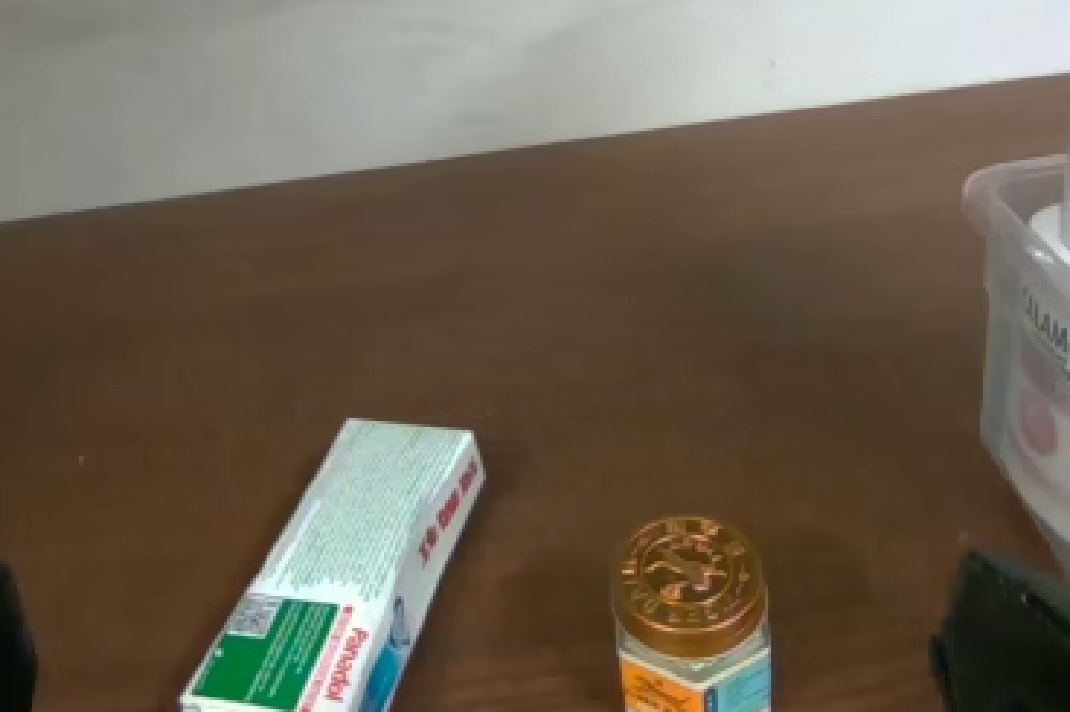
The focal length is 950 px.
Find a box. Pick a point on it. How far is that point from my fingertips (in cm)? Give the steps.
Where the fingertips would meet: pixel (487, 606), depth ≈ 9.5 cm
Box: pixel (289, 696), depth ≈ 25.1 cm
Ahead = object depth − fingertip depth = 25.1 − 9.5 = 15.6 cm
Right of the fingertips ≈ -5.4 cm
Down from the fingertips ≈ 7.9 cm
Straight-line distance = √(ahead² + right² + down²) = √(15.6² + (-5.4)² + 7.9²) = 18.3 cm
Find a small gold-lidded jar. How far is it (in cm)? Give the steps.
Location: (687, 571)
Edges: (616, 637), (767, 629)
Span in pixels = √((767 − 616)² + (637 − 629)²) = 151 px
Real span ≈ 3.8 cm
Depth = focal length × real span ÷ span in pixels = 950 × 3.8 ÷ 151 = 23.9 cm
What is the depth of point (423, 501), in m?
0.31
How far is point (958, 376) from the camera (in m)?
0.36
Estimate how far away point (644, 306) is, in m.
0.44
